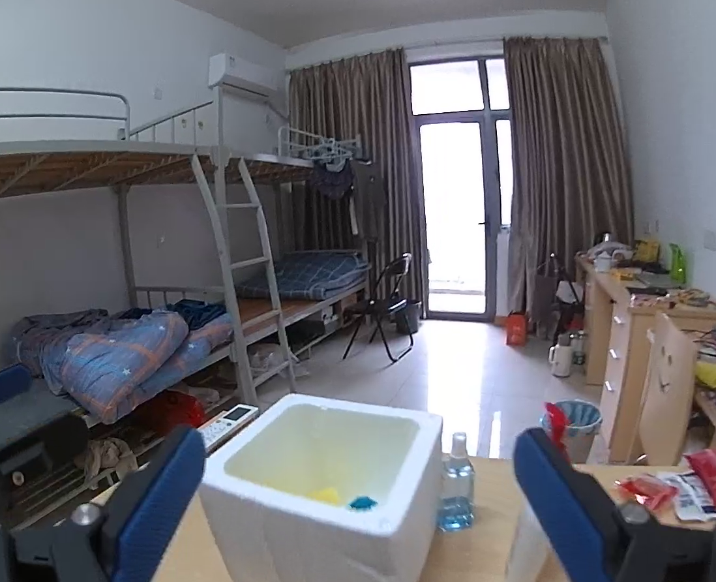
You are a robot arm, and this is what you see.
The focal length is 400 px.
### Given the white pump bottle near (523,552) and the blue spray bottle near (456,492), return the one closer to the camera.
white pump bottle

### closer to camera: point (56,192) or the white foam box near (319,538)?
white foam box near (319,538)

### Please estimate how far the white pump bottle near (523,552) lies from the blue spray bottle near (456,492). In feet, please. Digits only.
0.4

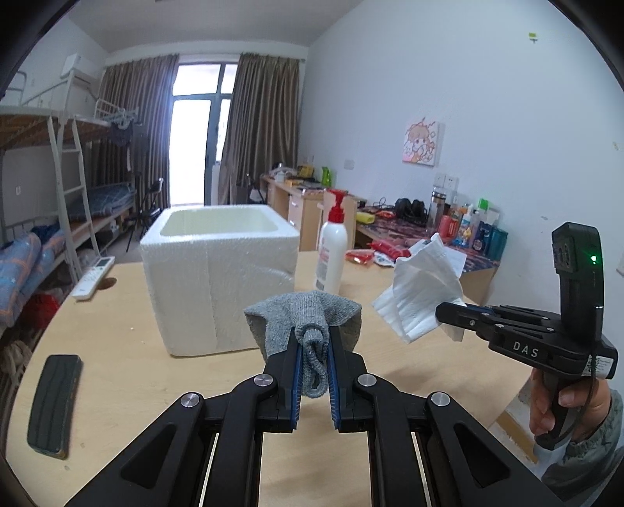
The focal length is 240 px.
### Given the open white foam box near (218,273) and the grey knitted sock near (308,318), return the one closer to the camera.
grey knitted sock

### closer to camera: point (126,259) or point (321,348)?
point (321,348)

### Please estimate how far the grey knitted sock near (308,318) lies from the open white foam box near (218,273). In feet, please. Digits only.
0.5

